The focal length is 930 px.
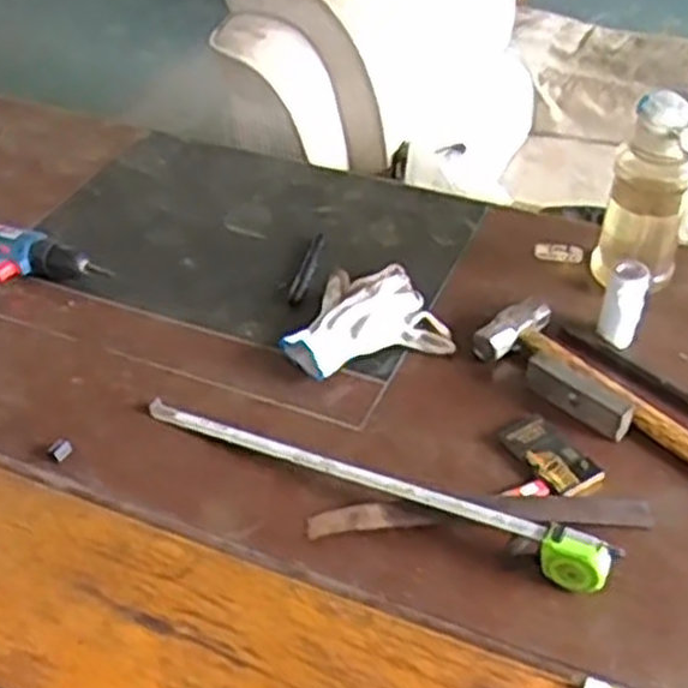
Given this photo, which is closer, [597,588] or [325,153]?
[597,588]

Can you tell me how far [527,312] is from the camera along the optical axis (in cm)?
107.5

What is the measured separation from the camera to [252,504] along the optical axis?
0.91 meters

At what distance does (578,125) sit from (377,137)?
2.395ft

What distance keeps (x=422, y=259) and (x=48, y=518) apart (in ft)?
1.95

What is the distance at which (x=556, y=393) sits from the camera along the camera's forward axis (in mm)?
1011

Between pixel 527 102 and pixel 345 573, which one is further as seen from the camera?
pixel 527 102

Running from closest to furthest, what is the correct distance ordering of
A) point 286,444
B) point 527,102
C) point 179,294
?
point 286,444 < point 179,294 < point 527,102

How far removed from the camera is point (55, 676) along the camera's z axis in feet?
2.57

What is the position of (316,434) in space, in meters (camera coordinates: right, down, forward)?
(-0.029, 0.096, 0.983)

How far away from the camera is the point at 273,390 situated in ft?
3.40

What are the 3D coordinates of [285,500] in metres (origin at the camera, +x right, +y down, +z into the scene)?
(-0.058, 0.155, 0.914)

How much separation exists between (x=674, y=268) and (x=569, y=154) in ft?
3.48

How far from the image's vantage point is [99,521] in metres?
0.90

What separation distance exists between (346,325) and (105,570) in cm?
39.0

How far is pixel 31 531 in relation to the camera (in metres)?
0.90

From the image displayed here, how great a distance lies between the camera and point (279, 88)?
60.99 inches

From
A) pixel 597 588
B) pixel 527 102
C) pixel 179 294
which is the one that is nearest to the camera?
pixel 597 588

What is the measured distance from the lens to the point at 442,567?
0.85 m

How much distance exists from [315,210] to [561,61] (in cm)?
118.6

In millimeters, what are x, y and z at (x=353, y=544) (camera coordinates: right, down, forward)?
(9, 190, 871)

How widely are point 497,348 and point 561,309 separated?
0.467 ft

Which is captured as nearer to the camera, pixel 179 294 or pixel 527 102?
pixel 179 294
